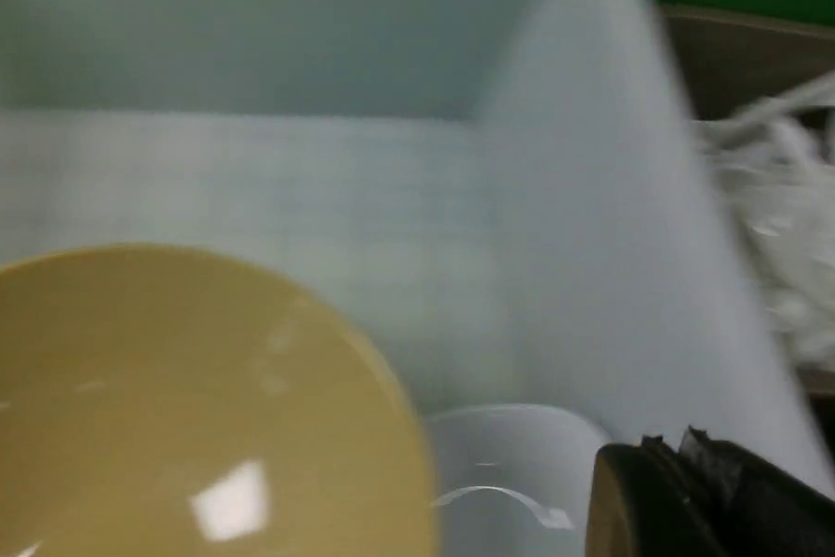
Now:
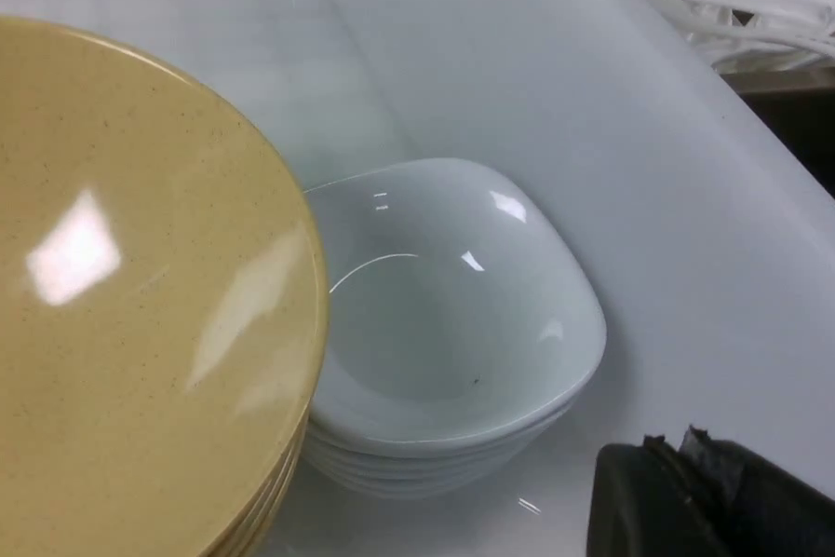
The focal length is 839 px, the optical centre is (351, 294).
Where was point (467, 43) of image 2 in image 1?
[591, 291]
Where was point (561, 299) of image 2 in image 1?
out of view
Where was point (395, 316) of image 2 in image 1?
[486, 542]
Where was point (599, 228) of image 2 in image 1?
hidden
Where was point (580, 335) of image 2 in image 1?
out of view
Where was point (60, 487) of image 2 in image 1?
out of view
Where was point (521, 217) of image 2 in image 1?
hidden
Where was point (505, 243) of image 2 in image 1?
hidden
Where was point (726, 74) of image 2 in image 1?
[822, 368]
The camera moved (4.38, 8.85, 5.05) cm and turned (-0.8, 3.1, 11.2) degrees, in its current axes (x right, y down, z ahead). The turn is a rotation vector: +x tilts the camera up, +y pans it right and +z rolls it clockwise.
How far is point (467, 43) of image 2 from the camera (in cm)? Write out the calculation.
Match in image 1: (591, 291)
Lens distortion: small
With the camera's turn undone = (591, 291) rotated by (0.8, -3.1, -11.2) degrees = (537, 238)
Parallax in y = 238 - 43 = 195 px
Pixels from centre = 238 - 294 = -56 px
Depth = (focal length × move down - pixels from centre × move ahead) / parallax = (839 × 8.85 - (-56) × 5.05) / 195 = (7425.15 - (-282.8)) / 195 = 7707.95 / 195 = 39.5 cm
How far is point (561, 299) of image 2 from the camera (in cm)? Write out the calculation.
Match in image 1: out of view, so can't triangulate
Depth ≈ 31.4 cm
